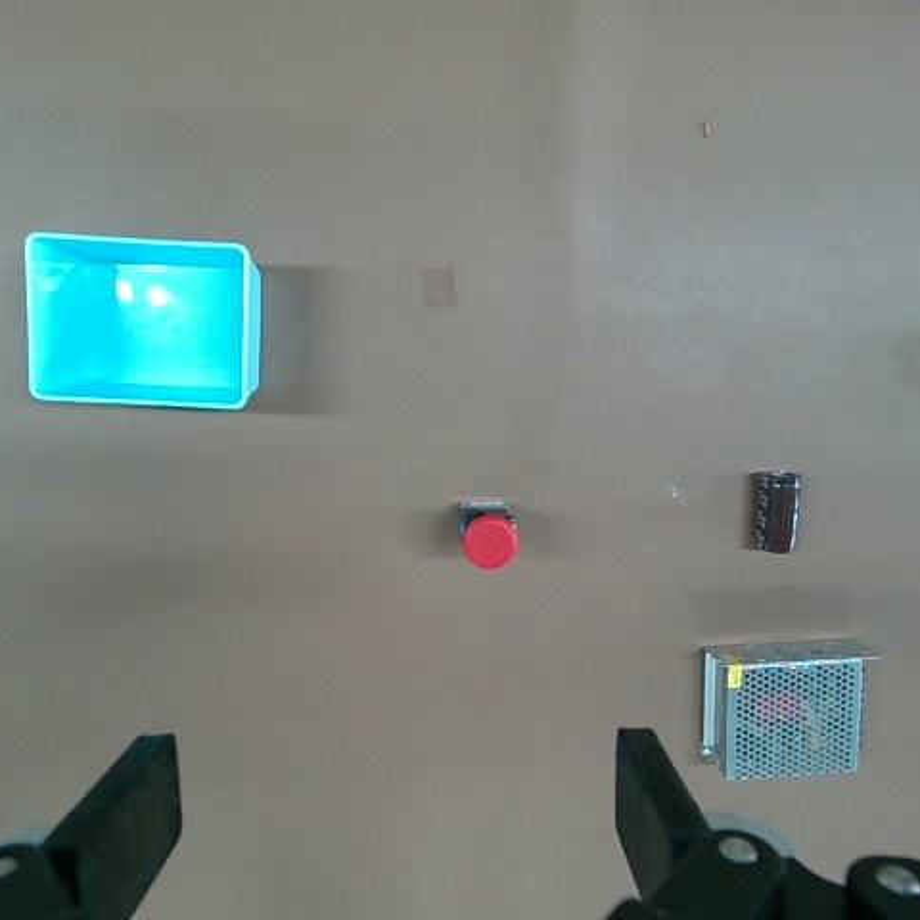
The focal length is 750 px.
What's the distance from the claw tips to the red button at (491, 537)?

Around 35.8 centimeters.

